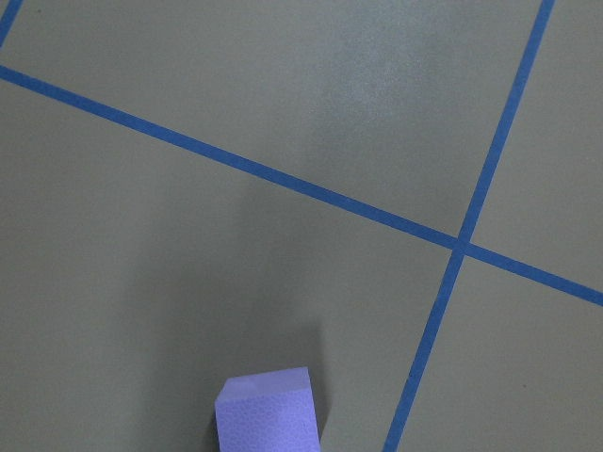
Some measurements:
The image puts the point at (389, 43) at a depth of 351 mm.
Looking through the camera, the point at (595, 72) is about 354 mm away.
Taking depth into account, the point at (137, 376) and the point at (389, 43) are 326 mm apart.
